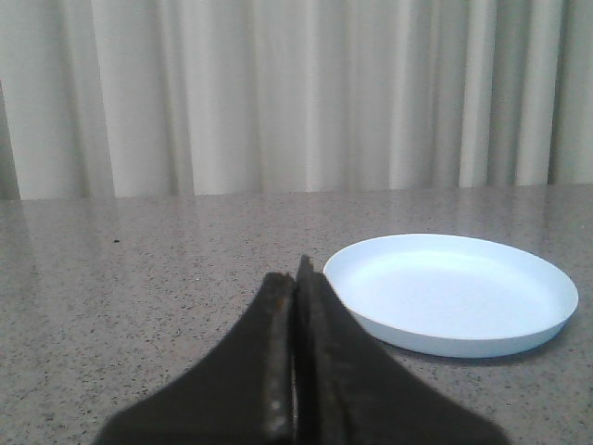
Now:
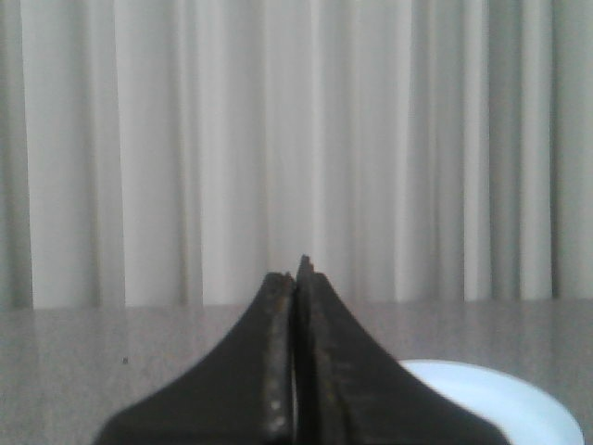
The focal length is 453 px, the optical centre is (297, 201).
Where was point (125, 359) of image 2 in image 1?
[117, 239]
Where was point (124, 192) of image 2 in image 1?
[103, 76]
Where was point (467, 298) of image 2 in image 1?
[461, 186]
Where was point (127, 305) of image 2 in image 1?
[117, 196]
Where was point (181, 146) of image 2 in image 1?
[161, 24]
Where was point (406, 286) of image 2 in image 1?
[400, 174]
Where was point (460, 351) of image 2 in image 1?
[453, 228]
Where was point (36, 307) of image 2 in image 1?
[23, 198]
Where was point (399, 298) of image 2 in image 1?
[394, 187]
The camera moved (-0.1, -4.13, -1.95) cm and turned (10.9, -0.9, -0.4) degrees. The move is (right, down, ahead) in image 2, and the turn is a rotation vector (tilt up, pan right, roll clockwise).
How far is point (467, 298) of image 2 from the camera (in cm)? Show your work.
In image 1: (461, 186)
Lens distortion: small
Corrected for the turn = (461, 186) rotated by (-10.9, 0.9, 0.4) degrees = (471, 274)
Parallax in y = 274 - 298 = -24 px
Pixels from centre = 274 - 201 = 73 px
Depth = (focal length * move down - pixels from centre * move ahead) / parallax = (453 * (-4.13) - 73 * (-1.95)) / (-24) = (-1870.89 - (-142.35)) / (-24) = -1728.54 / (-24) = 72.0 cm
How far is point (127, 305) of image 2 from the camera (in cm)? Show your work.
In image 1: (117, 196)
Lens distortion: small
Corrected for the turn = (117, 196) rotated by (-10.9, 0.9, 0.4) degrees = (122, 282)
Parallax in y = 282 - 305 = -23 px
Pixels from centre = 282 - 201 = 81 px
Depth = (focal length * move down - pixels from centre * move ahead) / parallax = (453 * (-4.13) - 81 * (-1.95)) / (-23) = (-1870.89 - (-157.95)) / (-23) = -1712.94 / (-23) = 74.5 cm
